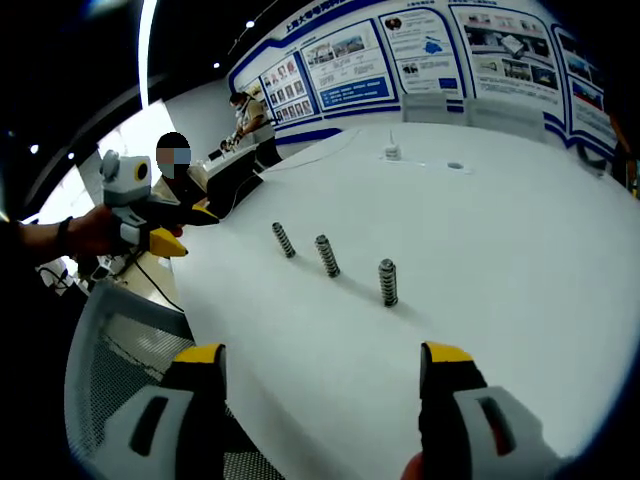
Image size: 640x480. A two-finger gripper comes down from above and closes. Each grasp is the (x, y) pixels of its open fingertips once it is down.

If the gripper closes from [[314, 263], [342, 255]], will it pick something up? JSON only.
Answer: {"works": true}

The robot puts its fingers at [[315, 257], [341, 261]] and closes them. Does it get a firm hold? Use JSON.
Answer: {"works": true}

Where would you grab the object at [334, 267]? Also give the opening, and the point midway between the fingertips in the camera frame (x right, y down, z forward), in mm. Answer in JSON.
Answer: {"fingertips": [[319, 267], [336, 250]], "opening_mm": 32, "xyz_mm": [4, 13, 248]}

